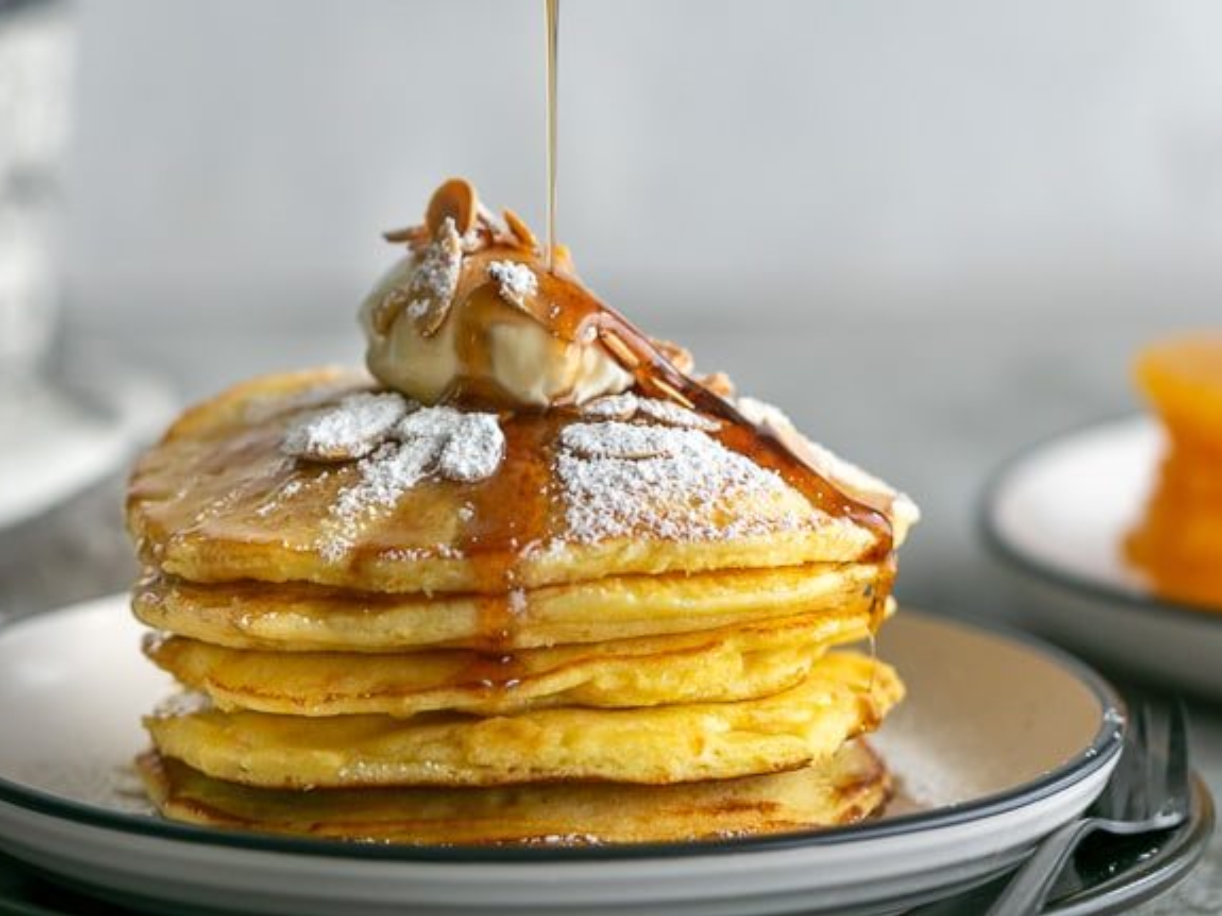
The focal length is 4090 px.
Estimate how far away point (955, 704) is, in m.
0.68
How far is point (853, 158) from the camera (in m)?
1.38
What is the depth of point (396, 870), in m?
0.58
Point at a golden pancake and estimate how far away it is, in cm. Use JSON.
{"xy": [464, 523], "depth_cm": 61.1}
